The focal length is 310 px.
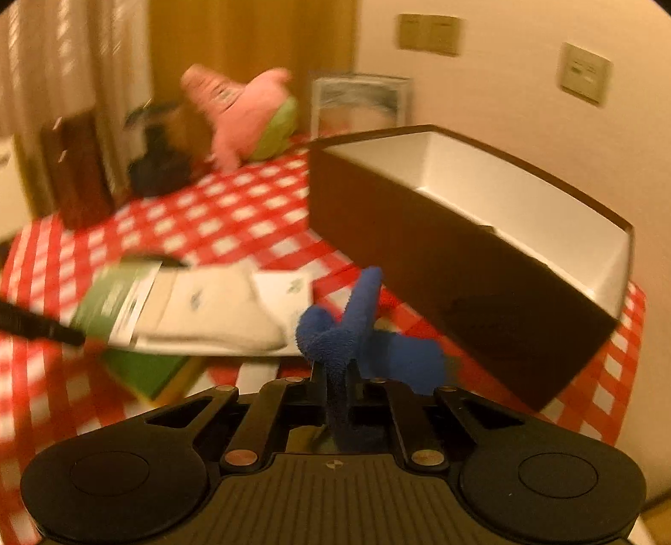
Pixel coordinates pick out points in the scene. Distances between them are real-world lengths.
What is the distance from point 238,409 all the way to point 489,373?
0.778ft

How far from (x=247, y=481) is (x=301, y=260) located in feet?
1.035

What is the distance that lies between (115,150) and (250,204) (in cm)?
32.0

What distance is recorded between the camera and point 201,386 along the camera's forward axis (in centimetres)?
22.6

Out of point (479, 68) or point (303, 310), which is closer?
point (303, 310)

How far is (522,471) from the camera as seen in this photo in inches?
1.76

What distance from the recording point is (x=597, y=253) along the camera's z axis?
31.2 centimetres

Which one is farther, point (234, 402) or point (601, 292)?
point (601, 292)

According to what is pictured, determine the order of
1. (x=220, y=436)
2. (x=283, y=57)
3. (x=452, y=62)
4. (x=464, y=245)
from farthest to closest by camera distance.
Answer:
1. (x=283, y=57)
2. (x=452, y=62)
3. (x=464, y=245)
4. (x=220, y=436)

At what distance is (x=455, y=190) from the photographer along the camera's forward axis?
0.471 m

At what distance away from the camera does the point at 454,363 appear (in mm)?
255

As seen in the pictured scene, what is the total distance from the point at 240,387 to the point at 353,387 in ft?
0.526

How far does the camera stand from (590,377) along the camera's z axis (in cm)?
23.3

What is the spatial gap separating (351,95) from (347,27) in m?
0.245

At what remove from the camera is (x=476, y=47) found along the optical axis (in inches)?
17.69

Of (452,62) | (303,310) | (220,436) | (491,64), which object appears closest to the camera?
(220,436)

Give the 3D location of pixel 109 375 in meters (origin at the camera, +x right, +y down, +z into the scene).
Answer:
(-0.200, 0.088, 0.219)

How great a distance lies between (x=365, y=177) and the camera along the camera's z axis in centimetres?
28.2

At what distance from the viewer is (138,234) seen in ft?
1.291

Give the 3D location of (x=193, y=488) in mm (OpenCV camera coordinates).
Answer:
(-25, 37, 42)

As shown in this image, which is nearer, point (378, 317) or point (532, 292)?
point (532, 292)

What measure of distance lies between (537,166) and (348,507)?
1.977 ft

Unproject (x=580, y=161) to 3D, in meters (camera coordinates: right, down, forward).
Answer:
(0.410, -0.193, 0.393)
